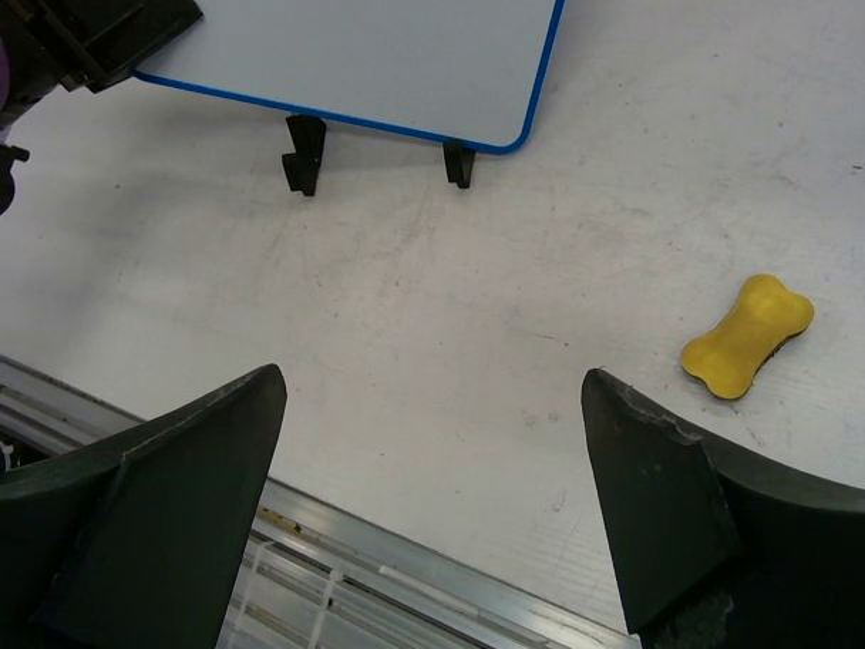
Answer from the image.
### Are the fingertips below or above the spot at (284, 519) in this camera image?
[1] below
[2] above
2

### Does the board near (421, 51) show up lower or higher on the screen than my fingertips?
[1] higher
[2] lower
1

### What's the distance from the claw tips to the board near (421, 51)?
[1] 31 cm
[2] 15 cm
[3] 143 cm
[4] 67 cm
1

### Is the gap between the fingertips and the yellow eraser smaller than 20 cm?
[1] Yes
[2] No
2

